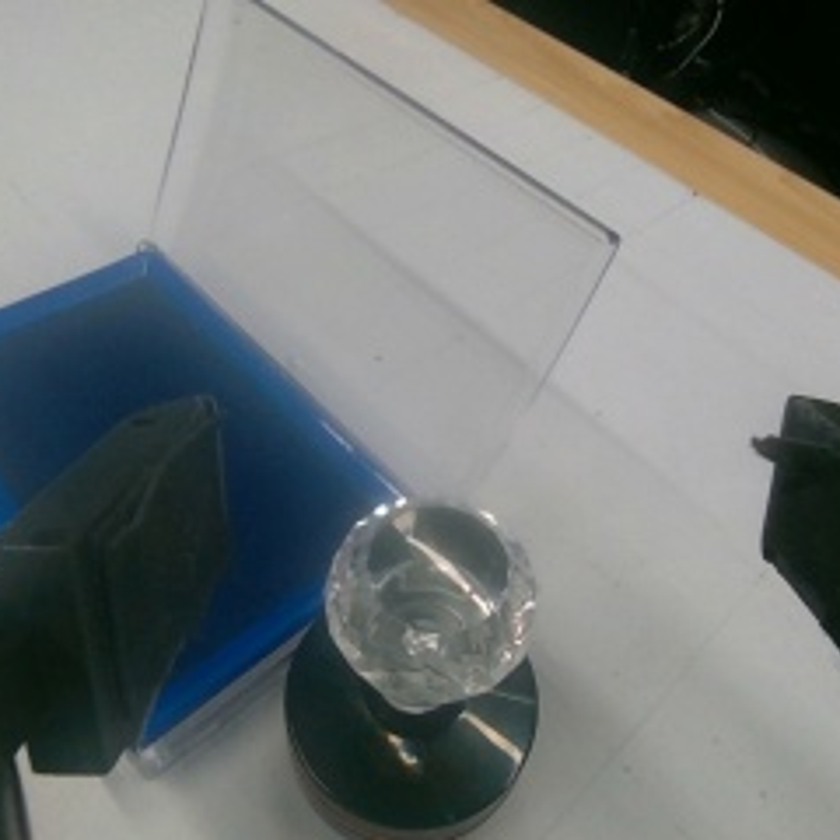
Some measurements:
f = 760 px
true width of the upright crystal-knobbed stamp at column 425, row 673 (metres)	0.03
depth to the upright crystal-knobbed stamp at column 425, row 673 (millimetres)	116
